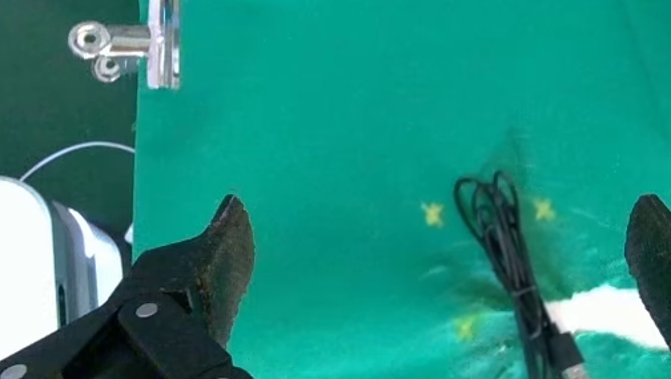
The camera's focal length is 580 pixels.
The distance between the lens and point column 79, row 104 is 0.375 m.
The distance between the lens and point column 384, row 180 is 0.349 m.
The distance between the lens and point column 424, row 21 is 0.381 m.
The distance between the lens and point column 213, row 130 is 0.363 m.
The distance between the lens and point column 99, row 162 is 0.363 m.
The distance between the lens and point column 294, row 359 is 0.320 m.
